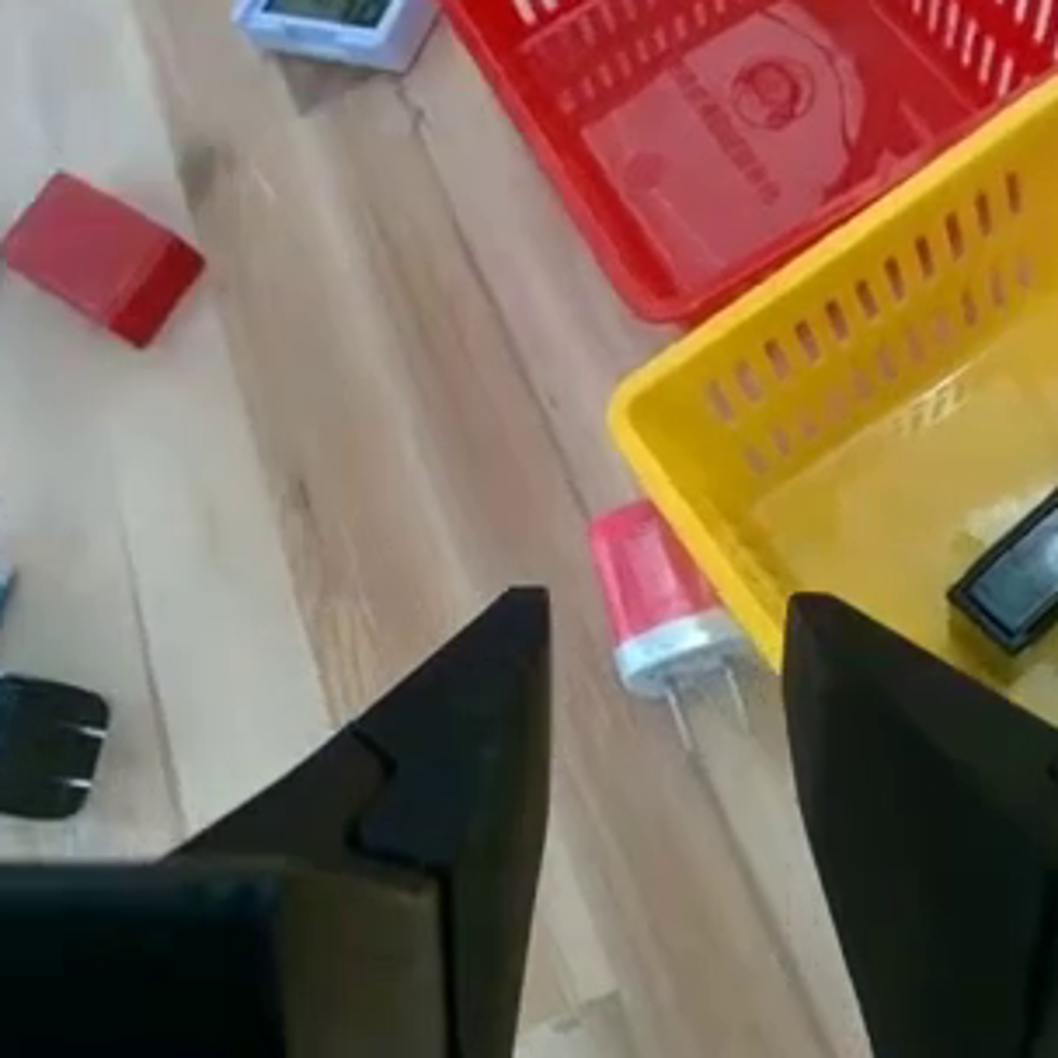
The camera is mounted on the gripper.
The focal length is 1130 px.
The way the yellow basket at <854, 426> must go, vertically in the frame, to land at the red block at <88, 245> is up.
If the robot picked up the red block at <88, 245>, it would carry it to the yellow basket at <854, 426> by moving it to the right in the frame.
